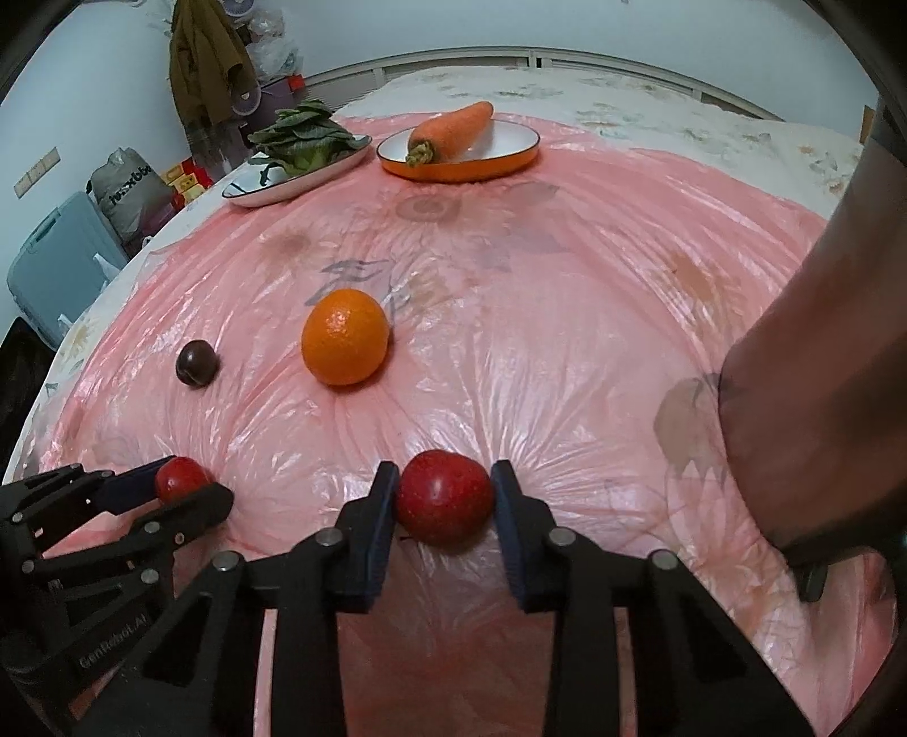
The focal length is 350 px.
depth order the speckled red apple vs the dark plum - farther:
dark plum
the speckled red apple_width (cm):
3
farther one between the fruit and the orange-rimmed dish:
orange-rimmed dish
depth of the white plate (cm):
28
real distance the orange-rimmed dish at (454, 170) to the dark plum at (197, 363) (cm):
25
